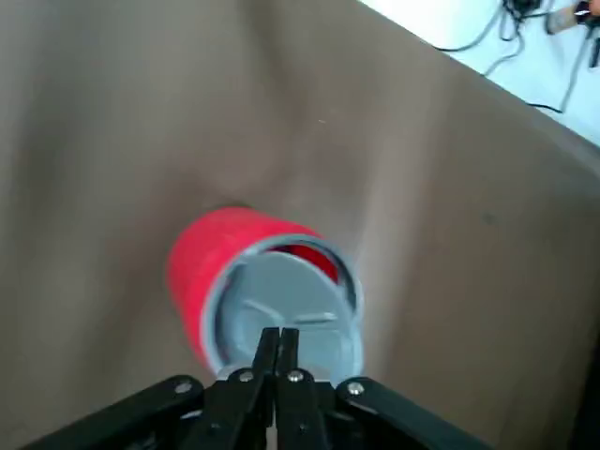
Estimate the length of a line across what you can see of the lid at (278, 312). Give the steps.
Actual size ≈ 14.2 cm
Edges: (219, 302), (357, 326)
Size in the image = √((357 - 219)² + (326 - 302)²) = 140 px
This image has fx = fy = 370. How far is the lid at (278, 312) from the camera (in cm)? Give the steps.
Depth = focal length × actual size / size in the image = 370 × 14.2 / 140 = 37.5 cm
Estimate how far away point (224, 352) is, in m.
0.345
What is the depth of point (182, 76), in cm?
48.1
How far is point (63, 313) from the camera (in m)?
0.461
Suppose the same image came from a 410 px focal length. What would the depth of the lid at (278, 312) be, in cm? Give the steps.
Depth = focal length × actual size / size in the image = 410 × 14.2 / 140 = 41.6 cm
